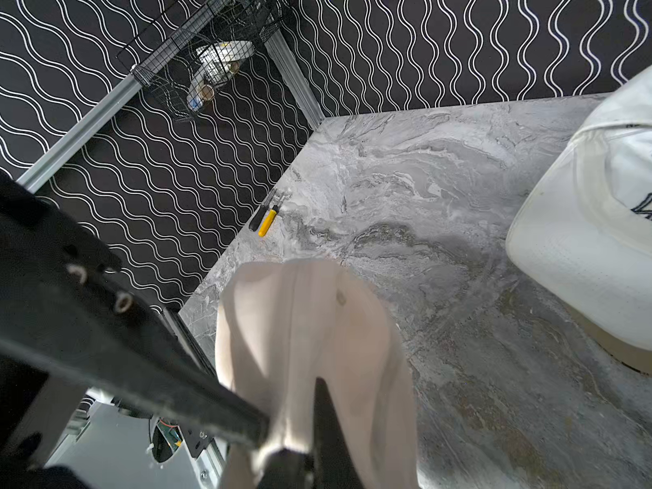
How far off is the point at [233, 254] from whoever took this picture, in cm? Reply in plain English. Seen from the camera, the point at [233, 254] lies at a depth of 72 centimetres.
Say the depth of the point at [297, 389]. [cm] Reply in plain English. The z-distance from the camera to the point at [297, 389] is 8 centimetres.
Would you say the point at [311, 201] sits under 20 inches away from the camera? No
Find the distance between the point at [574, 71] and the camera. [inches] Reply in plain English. From the viewpoint of this photo, the point at [574, 71] is 19 inches away.
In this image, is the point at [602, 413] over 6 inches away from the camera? Yes
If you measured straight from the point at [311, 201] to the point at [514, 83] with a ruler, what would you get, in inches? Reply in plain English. A string stretched from the point at [311, 201] to the point at [514, 83] would measure 18 inches.
